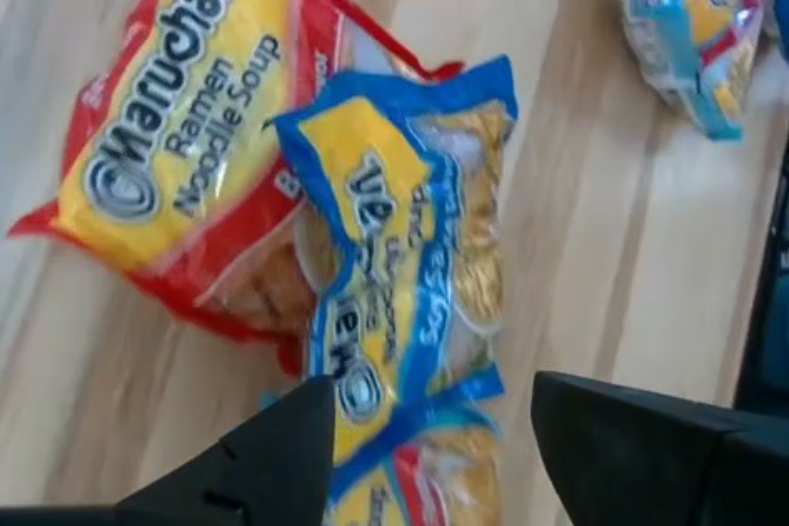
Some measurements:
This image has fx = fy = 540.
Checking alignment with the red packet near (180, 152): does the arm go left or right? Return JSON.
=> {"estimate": "left"}
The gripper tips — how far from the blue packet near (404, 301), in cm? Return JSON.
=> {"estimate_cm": 8.0}
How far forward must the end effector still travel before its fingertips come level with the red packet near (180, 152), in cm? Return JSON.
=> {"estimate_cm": 8.3}
